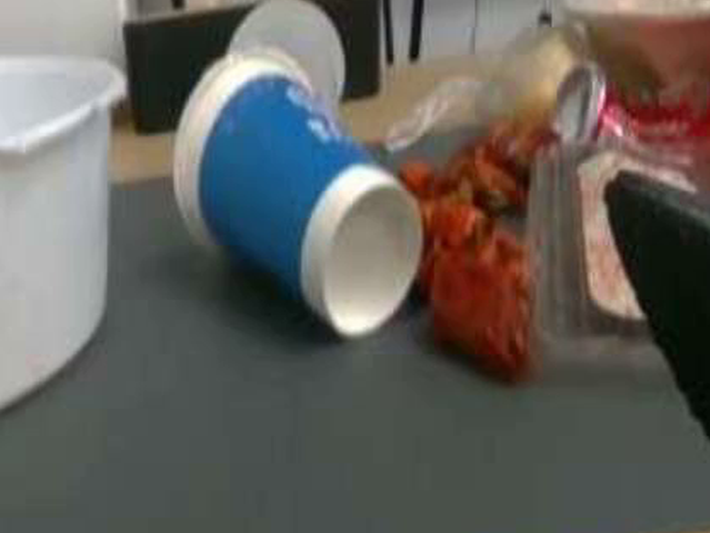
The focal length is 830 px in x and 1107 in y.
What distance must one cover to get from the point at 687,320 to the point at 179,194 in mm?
335

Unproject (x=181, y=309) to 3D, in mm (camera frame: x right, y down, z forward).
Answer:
(-86, 17, 409)

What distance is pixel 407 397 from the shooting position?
337 mm

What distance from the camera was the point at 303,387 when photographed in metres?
0.35

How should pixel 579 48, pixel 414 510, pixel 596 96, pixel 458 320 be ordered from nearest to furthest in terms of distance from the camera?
pixel 414 510, pixel 458 320, pixel 596 96, pixel 579 48

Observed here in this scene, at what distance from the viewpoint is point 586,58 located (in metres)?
0.59

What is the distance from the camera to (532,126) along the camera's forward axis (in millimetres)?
528

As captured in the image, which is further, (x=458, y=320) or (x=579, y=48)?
(x=579, y=48)

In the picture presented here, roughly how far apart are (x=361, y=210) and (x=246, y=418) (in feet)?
0.28

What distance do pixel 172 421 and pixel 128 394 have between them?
29 mm

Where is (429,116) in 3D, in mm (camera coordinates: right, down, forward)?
(53, -83, 631)

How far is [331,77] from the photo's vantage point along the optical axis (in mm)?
583

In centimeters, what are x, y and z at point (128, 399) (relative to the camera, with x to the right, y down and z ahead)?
(-9.4, 4.2, 34.1)

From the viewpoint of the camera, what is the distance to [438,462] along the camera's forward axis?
304mm

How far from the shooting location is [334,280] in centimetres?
36.7

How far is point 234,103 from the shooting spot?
40.4 cm

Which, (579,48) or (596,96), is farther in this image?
(579,48)

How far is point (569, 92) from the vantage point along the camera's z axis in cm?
54.2

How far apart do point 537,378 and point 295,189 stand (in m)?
0.11

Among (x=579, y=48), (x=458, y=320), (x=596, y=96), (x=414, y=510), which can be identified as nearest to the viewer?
(x=414, y=510)

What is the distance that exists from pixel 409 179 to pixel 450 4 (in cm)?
263.9

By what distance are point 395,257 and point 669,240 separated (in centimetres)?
26.4
